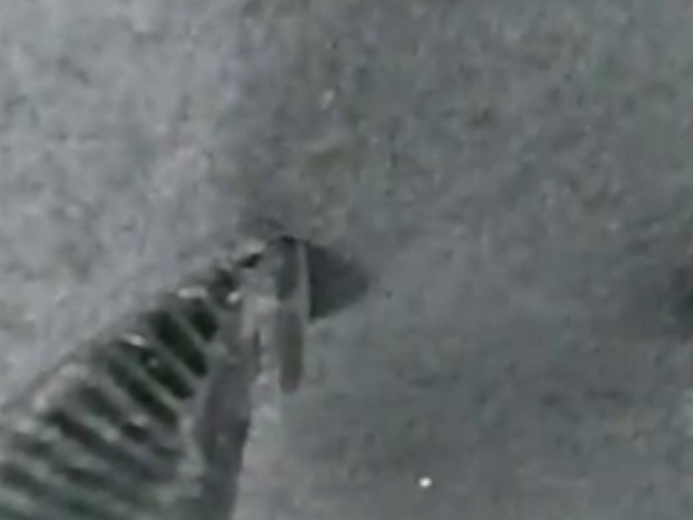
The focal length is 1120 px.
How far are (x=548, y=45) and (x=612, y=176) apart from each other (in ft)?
0.070

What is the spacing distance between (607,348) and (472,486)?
31 millimetres

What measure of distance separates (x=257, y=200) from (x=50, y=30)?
3.3 centimetres

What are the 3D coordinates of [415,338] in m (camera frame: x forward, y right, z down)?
(0.157, 0.010, 0.011)

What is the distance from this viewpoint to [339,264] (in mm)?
150

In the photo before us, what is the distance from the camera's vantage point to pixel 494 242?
0.489 ft

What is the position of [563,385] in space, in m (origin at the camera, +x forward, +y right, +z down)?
(0.164, 0.031, 0.018)

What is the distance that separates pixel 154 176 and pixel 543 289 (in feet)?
0.180

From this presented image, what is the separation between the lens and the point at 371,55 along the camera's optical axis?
0.435 ft

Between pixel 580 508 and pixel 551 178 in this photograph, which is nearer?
pixel 551 178

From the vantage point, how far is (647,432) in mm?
170

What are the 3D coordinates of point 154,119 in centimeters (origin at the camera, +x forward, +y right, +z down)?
(13.5, -2.3, -1.7)

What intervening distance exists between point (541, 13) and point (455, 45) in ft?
0.036

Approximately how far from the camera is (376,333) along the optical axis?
0.156 metres

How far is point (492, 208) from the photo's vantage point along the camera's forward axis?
0.146m

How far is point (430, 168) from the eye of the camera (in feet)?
0.466

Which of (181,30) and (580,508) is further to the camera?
(580,508)

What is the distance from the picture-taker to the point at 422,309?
15.5 cm

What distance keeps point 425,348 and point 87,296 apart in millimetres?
46

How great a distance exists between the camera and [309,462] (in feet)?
0.554
